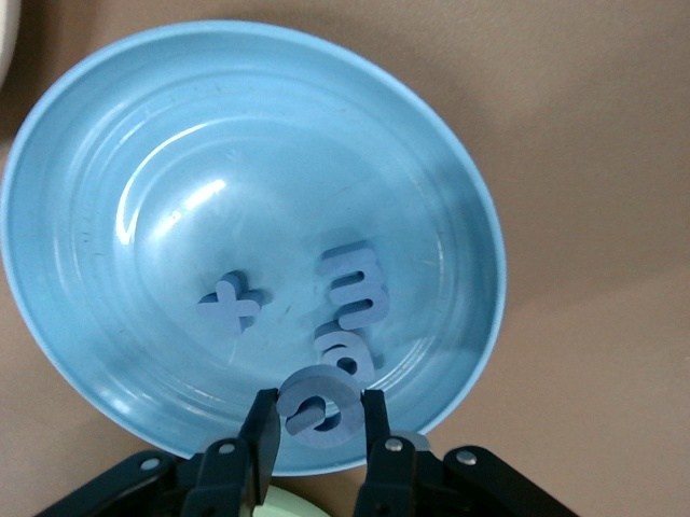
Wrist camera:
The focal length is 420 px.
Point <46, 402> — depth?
It's about 23.8 cm away.
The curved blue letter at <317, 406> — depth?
It's about 14.4 cm away.
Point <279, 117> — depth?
It's about 15.7 cm away.
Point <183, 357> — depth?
It's about 20.8 cm away.
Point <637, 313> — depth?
It's about 18.8 cm away.
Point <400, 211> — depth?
It's about 17.0 cm away.
